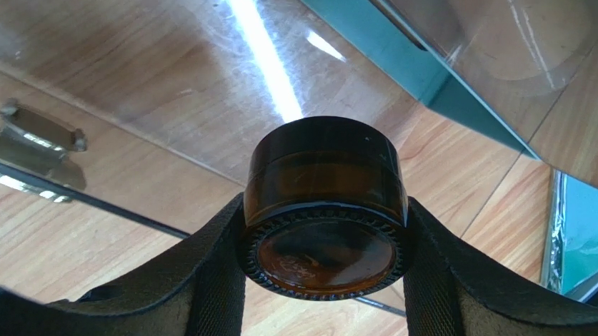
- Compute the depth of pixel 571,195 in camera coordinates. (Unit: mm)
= 353
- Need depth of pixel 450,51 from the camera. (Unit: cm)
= 14.0
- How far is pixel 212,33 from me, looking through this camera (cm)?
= 19.7
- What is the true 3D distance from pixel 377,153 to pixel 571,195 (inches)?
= 11.8
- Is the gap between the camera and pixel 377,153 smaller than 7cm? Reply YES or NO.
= NO
